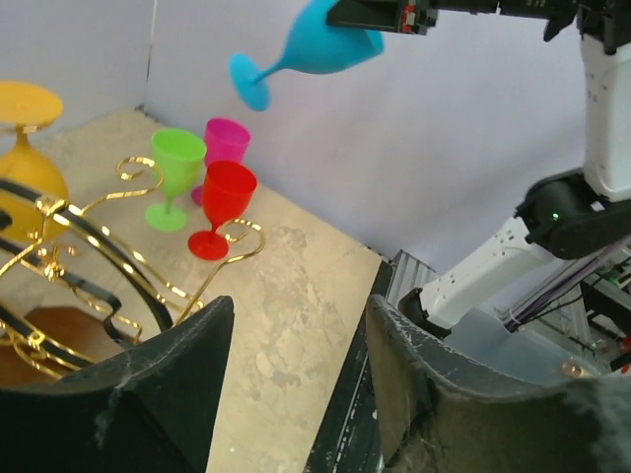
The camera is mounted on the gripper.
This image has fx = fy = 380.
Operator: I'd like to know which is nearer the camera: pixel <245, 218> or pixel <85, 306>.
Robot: pixel <85, 306>
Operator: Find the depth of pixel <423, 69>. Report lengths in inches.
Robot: 27.3
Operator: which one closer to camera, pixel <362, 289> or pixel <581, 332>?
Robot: pixel <362, 289>
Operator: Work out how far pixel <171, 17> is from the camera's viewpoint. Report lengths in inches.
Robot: 32.2
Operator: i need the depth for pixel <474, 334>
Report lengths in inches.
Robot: 32.7
